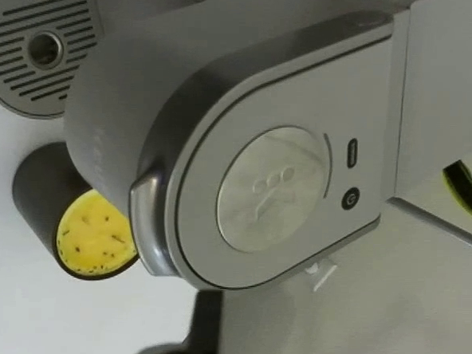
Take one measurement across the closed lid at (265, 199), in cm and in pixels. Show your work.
Real size ~ 6.2 cm
Edges: (236, 249), (306, 132)
Size in the image = sqrt((306 - 236)**2 + (249 - 132)**2) = 136 px
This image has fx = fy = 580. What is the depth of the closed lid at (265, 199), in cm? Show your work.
Distance = focal length * real size / size in the image = 580 * 6.2 / 136 = 26.4 cm
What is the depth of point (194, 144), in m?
0.23
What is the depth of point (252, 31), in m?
0.27
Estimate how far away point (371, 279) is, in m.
1.17
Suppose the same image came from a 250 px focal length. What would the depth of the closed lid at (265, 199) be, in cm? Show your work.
Distance = focal length * real size / size in the image = 250 * 6.2 / 136 = 11.4 cm
